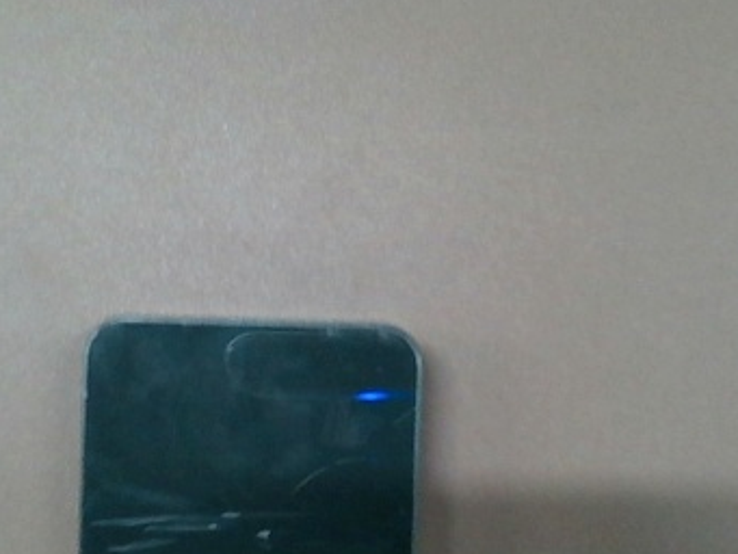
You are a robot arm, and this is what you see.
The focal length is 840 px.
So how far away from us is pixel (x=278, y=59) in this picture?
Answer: 7.9 inches
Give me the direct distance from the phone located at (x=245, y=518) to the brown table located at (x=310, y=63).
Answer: 4.1 inches
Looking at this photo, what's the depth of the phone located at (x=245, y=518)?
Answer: 6.9 inches
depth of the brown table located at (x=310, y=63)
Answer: 7.9 inches
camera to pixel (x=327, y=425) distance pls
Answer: 6.9 inches
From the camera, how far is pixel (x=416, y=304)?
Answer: 7.6 inches
